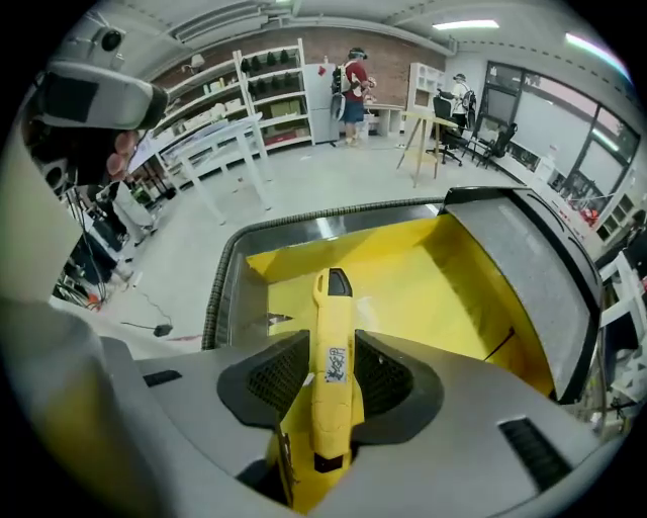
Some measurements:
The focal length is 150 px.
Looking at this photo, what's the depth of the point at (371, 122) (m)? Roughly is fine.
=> The camera is 2.8 meters from the point at (371, 122).
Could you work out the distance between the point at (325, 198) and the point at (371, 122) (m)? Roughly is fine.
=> Around 3.0 meters.
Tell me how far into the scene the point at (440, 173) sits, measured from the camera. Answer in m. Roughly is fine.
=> Around 1.7 meters.
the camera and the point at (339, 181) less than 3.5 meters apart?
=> Yes
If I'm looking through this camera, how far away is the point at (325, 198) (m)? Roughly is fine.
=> I'd estimate 1.4 meters.
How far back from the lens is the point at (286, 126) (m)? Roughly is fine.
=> Depth: 2.4 meters.
